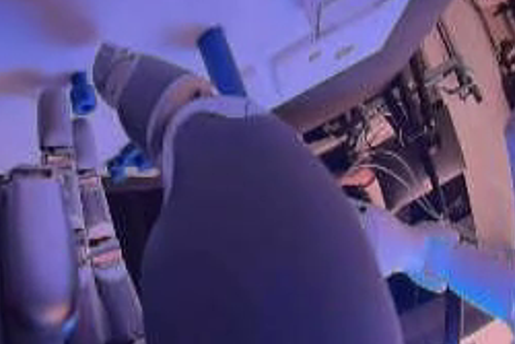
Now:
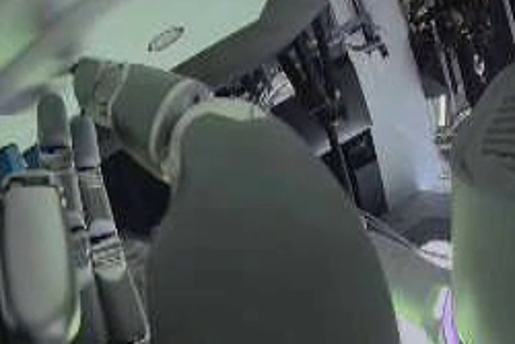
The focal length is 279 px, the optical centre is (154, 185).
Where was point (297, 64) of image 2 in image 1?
[400, 103]
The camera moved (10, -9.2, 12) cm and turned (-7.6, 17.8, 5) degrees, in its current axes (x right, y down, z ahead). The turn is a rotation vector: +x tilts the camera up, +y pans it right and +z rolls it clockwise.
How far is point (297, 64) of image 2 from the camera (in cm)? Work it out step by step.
In image 1: (400, 103)
Lens distortion: too large to triangulate
Depth by eye ≈ 56.1 cm
